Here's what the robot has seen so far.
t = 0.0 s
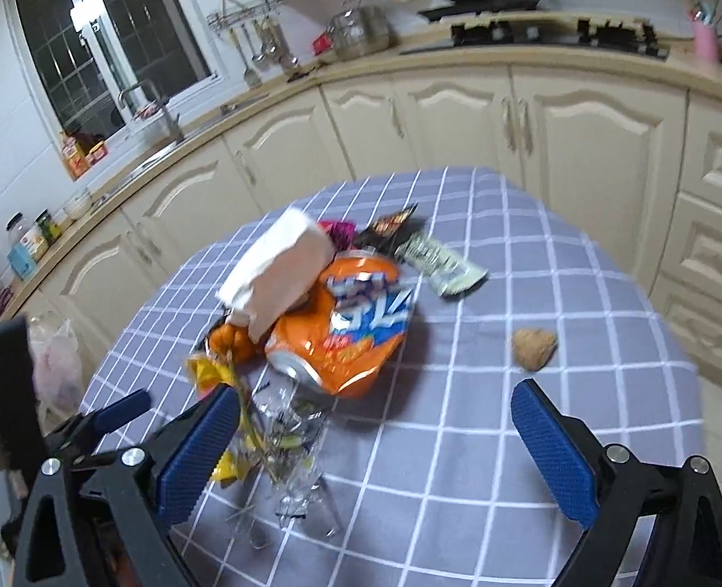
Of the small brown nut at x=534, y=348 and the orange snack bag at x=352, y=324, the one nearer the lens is the small brown nut.
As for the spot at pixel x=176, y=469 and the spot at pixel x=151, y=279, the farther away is the spot at pixel x=151, y=279.
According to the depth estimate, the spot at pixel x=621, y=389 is 138 millimeters from the camera.
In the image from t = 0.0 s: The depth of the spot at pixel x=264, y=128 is 1115 millimeters.
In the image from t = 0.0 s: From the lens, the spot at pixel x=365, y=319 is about 207 millimeters away.
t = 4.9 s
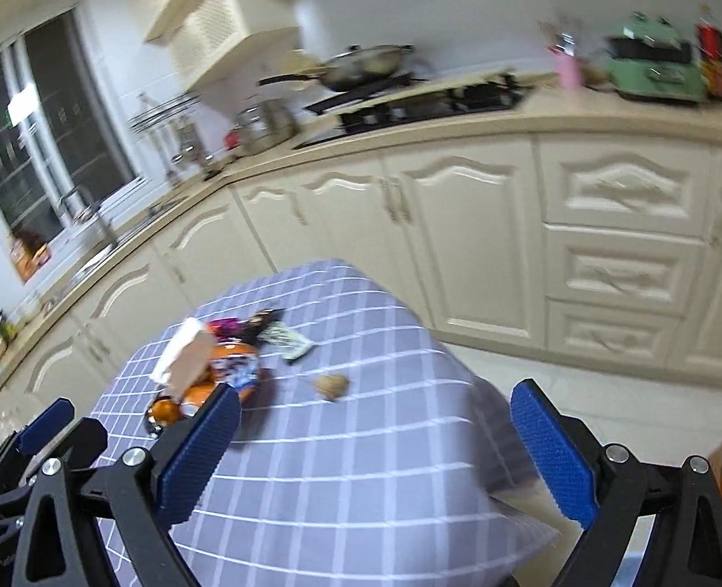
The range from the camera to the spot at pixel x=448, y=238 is 901 millimeters.
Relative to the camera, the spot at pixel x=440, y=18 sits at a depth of 913 millimeters.
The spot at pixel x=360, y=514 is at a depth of 196 millimeters.
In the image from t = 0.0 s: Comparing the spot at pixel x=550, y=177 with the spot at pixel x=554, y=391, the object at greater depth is the spot at pixel x=550, y=177.
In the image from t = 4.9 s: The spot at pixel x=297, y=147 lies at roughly 1102 millimeters from the camera.
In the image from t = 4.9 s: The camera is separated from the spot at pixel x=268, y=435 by 281 millimeters.
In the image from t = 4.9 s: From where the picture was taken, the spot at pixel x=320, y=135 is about 1154 millimeters away.
